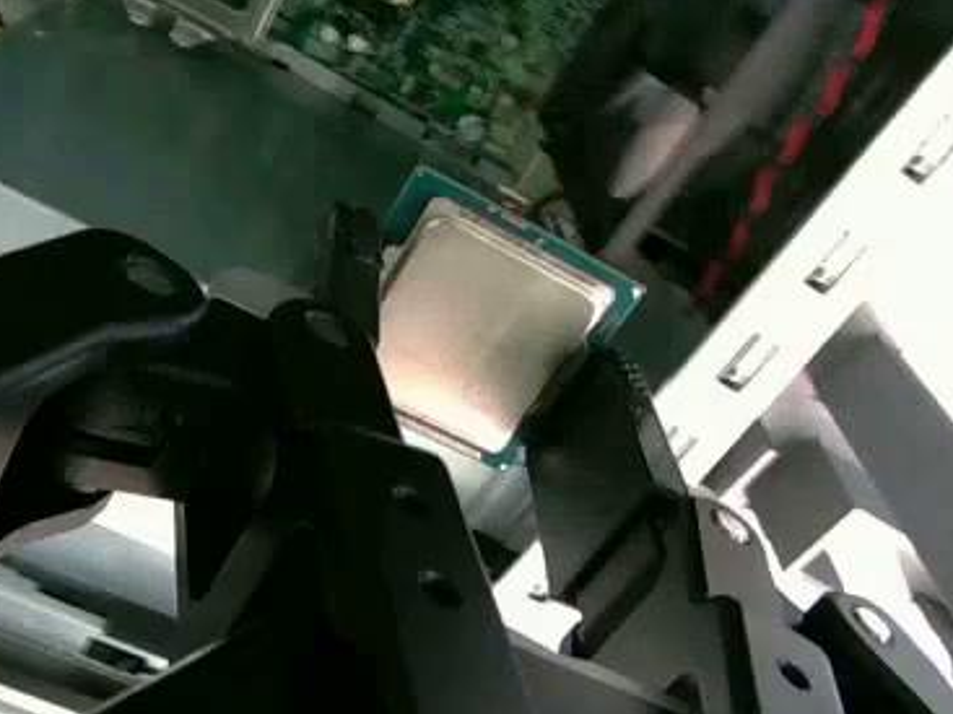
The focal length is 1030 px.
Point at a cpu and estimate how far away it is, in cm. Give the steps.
Location: (481, 336)
Opposite edges: (423, 424), (529, 227)
Apparent size = √((529 − 423)² + (424 − 227)²) = 224 px
Actual size ≈ 3.4 cm
Depth = focal length × actual size / apparent size = 1030 × 3.4 / 224 = 15.6 cm
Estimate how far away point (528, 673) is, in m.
0.09
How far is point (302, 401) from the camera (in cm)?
9.9
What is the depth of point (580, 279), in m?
0.15
